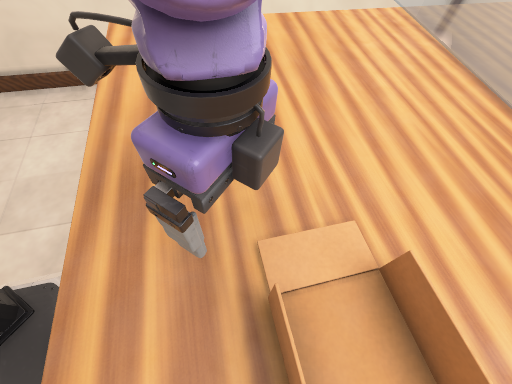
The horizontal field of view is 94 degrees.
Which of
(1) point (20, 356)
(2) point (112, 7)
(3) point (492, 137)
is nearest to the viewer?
(3) point (492, 137)

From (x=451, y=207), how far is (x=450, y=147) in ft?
0.40

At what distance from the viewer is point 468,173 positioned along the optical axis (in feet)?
1.17

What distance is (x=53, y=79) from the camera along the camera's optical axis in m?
1.54

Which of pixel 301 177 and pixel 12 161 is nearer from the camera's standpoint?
pixel 301 177

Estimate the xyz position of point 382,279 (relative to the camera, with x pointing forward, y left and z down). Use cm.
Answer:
(26.0, -13.7, 9.5)

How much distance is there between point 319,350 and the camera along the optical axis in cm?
22.2

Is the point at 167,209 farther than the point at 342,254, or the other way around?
the point at 342,254

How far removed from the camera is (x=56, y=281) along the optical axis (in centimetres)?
71.2

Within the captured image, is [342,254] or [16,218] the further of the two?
[16,218]

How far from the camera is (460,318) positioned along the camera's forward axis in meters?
0.25

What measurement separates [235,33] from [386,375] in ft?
0.94

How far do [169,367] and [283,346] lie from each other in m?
0.10

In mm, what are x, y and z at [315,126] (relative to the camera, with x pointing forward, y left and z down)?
(395, -98, -107)

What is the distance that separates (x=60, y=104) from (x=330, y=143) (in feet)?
5.94

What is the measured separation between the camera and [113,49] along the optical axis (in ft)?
0.47

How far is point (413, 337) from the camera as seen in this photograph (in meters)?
0.23

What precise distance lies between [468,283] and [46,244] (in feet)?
4.45

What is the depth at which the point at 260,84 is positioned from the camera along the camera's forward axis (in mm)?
118

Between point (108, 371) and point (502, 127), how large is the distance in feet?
2.13

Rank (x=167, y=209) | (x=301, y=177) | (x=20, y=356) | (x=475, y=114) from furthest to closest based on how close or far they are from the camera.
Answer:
(x=20, y=356) → (x=475, y=114) → (x=301, y=177) → (x=167, y=209)

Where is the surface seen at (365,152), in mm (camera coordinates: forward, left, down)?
(368, -167, -60)

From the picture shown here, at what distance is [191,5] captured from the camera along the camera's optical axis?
0.237 ft
